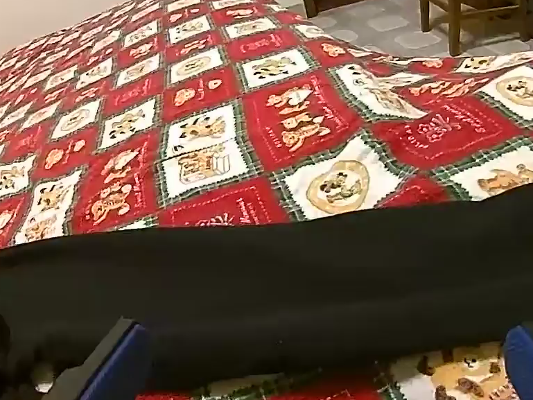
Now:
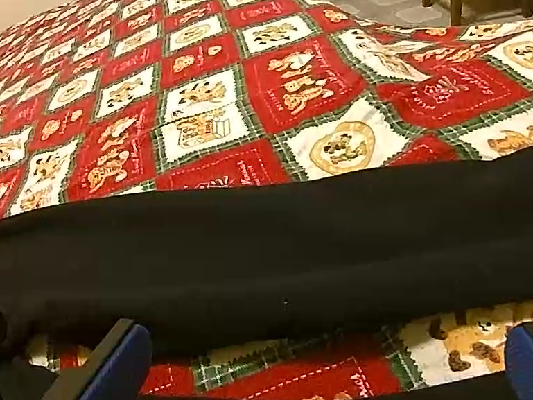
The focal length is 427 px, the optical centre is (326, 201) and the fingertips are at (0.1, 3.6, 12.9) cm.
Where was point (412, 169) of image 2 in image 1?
[405, 209]
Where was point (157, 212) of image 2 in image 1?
[159, 246]
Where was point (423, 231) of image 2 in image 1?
[413, 271]
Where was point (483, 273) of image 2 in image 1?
[472, 311]
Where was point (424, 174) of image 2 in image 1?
[417, 213]
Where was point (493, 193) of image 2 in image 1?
[483, 231]
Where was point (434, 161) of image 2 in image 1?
[426, 203]
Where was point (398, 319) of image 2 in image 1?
[388, 355]
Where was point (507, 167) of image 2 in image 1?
[496, 206]
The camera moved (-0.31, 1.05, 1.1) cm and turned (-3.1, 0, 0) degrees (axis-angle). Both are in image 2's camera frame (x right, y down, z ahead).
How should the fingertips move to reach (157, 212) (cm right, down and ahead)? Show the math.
In image 1: (159, 246)
Lens distortion: too large to triangulate
Depth by eye: about 29.3 cm
Right of the camera: about -12.3 cm
Down from the camera: about 0.8 cm
From the fingertips = (right, down, depth) - fingertips = (-12.3, 0.8, 29.3) - (0.1, 3.6, 12.9) = (-12.4, -2.8, 16.4) cm
Between the fingers? no
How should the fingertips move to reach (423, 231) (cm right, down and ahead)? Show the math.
In image 1: (413, 271)
Lens distortion: too large to triangulate
Depth by eye: about 22.6 cm
Right of the camera = (x - centre x) * depth / focal length = (423 - 326) * 22.6 / 427 = 5.1 cm
Down from the camera = (y - centre y) * depth / focal length = (231 - 201) * 22.6 / 427 = 1.6 cm
From the fingertips = (right, down, depth) - fingertips = (5.1, 1.6, 22.6) - (0.1, 3.6, 12.9) = (5.0, -2.0, 9.7) cm
Between the fingers? no
